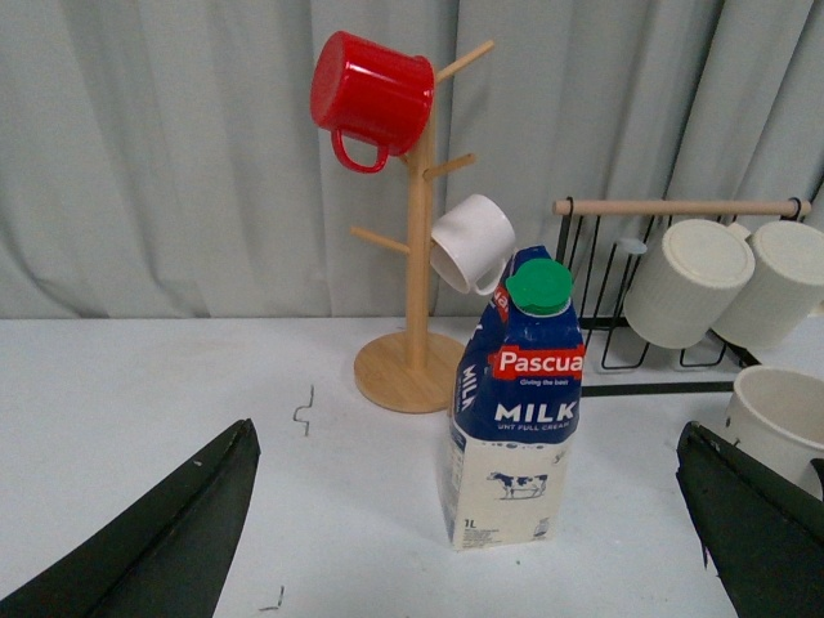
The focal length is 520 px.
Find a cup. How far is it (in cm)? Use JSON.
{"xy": [374, 90], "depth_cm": 34.4}
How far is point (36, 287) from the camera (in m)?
0.585
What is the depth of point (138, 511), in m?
0.073
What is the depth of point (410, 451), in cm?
44.4
